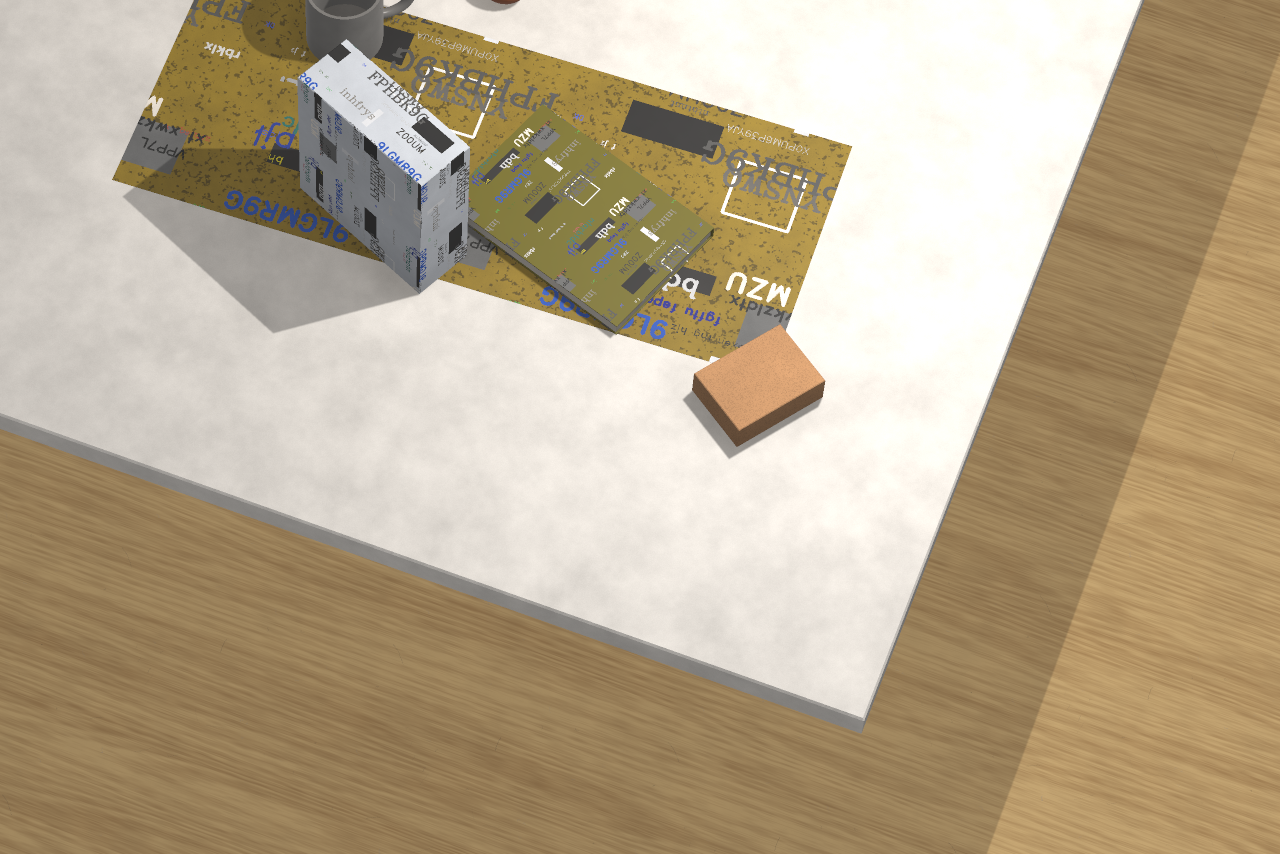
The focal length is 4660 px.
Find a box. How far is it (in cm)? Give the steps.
Location: (383, 166)
Endpoints: (298, 89), (466, 240)
Size in the image = sqrt((466 - 298)^2 + (240 - 89)^2) = 226 px
Physical size: about 22.0 cm
Depth = focal length * physical size / size in the image = 4660 * 22.0 / 226 = 453.6 cm
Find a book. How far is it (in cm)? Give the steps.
Location: (582, 219)
Endpoints: (492, 154), (666, 282)
Size in the image = sqrt((666 - 492)^2 + (282 - 154)^2) = 216 px
Physical size: about 21.7 cm
Depth = focal length * physical size / size in the image = 4660 * 21.7 / 216 = 468.2 cm
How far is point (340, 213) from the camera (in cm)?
444.0
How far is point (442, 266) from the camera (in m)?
4.419
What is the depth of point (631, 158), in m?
4.510
